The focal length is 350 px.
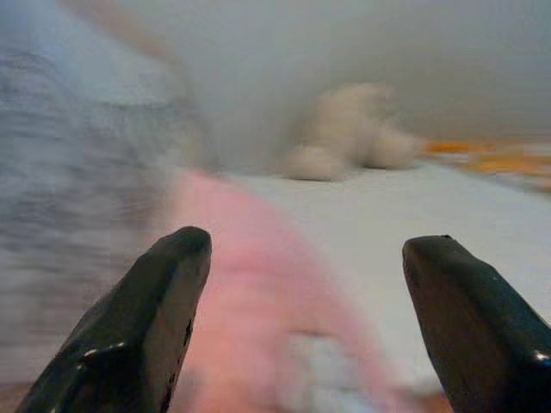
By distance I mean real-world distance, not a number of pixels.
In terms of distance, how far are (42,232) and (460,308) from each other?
6.03 inches

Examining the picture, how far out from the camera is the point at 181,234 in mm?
96

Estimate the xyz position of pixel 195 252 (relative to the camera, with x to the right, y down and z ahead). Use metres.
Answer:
(-0.021, 0.012, 0.090)

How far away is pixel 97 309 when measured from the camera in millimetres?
63

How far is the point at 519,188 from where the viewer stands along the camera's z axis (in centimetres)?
92.9

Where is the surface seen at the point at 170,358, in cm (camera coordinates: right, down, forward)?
(-2.2, 3.1, 7.2)

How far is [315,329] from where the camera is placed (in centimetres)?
18.2

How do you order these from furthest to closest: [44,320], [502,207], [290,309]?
[502,207]
[290,309]
[44,320]

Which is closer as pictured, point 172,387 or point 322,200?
point 172,387

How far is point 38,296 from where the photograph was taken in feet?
0.432

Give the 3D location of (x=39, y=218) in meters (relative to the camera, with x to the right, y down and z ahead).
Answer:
(-0.099, 0.005, 0.145)

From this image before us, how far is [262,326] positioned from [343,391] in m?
0.048

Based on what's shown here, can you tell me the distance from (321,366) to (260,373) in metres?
0.037

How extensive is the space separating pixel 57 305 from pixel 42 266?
1.7 centimetres

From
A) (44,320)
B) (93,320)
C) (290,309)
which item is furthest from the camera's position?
(290,309)

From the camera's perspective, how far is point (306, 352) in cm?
16.3

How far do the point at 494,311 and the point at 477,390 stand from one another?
0.61 inches

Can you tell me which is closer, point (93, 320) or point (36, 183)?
point (93, 320)

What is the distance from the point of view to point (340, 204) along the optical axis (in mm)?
893

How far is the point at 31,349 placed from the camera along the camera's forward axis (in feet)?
0.399

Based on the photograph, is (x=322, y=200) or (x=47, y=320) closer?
(x=47, y=320)

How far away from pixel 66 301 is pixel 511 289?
15.6cm

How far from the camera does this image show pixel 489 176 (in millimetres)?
1032
